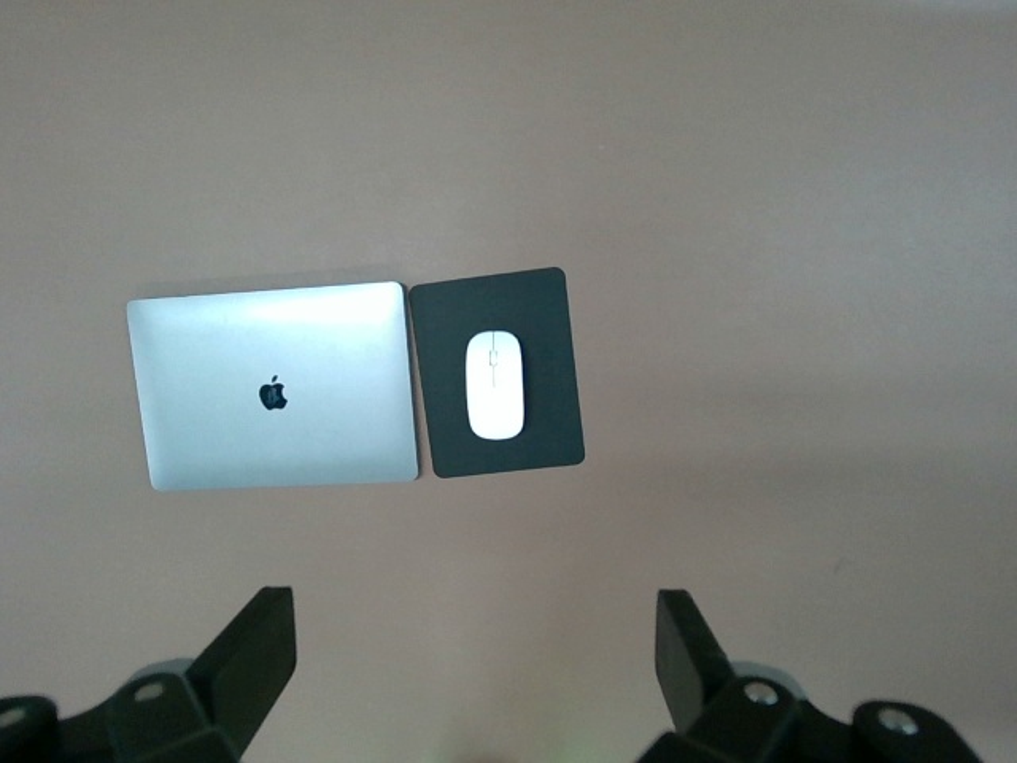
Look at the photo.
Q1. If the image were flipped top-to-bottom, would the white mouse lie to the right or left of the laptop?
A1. right

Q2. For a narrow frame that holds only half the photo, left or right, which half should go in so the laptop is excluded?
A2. right

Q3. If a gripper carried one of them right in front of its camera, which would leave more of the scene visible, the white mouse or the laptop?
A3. the white mouse

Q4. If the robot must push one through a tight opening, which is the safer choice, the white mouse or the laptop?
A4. the white mouse

